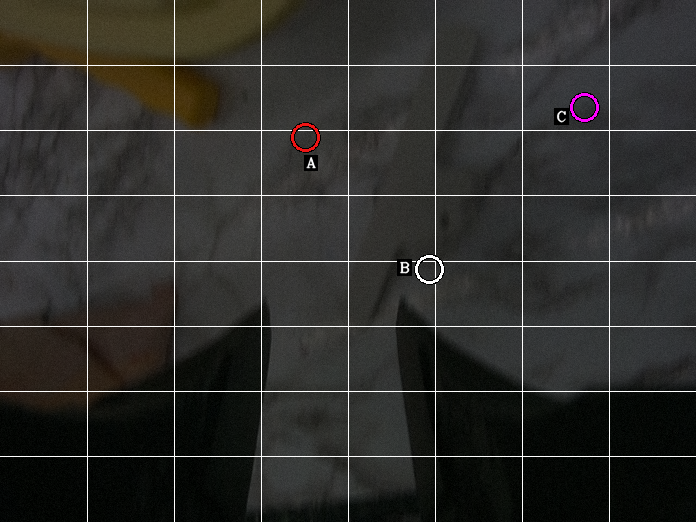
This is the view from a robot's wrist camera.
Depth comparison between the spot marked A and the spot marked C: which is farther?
The spot marked A
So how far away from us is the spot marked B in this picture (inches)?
8.5 in
